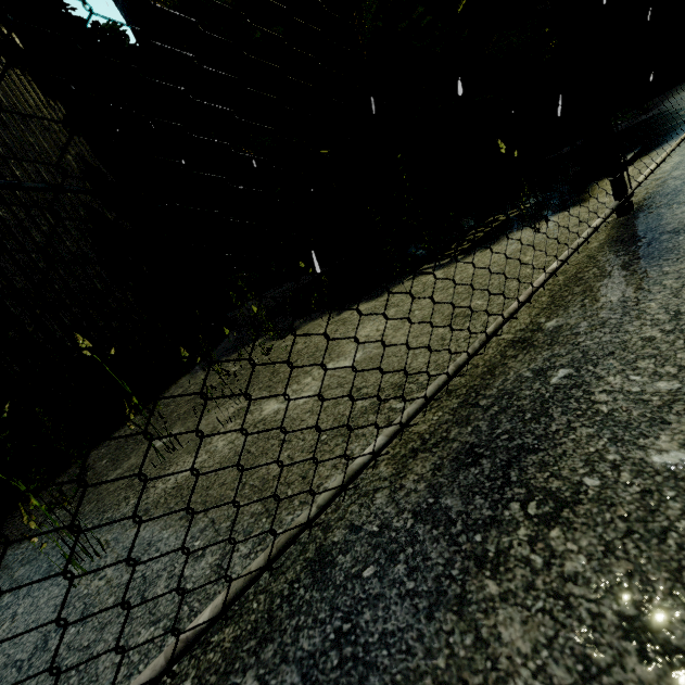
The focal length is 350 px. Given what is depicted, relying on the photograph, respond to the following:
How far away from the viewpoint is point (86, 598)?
1.36 m

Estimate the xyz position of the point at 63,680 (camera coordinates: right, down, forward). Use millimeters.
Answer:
(-845, 1022, 1044)

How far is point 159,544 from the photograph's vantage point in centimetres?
146

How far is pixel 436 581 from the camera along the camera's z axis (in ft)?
2.58

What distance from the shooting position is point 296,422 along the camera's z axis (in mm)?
1878

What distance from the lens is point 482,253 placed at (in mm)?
3232

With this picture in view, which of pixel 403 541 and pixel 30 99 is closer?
pixel 403 541

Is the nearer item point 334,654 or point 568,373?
point 334,654

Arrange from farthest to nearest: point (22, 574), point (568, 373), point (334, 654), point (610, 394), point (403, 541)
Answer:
point (22, 574)
point (568, 373)
point (610, 394)
point (403, 541)
point (334, 654)

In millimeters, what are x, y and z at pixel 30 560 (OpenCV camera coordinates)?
(-1734, 1215, 1919)

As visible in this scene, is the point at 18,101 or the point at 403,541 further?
the point at 18,101

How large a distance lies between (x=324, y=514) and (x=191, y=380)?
3.91m

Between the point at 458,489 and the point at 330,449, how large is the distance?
626 mm

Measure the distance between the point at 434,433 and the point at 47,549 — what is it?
2.28 metres

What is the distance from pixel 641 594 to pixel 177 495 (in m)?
1.83

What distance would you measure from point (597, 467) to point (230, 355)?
4.54m

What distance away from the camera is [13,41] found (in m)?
5.06

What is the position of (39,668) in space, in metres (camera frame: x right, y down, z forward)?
(-1.00, 1.07, 1.14)

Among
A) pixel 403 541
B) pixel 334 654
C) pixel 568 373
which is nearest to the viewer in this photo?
pixel 334 654

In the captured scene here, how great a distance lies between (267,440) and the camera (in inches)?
73.1

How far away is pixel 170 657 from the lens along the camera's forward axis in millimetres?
800

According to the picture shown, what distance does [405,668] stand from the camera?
67 centimetres

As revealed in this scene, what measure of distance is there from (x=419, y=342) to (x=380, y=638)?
151 cm
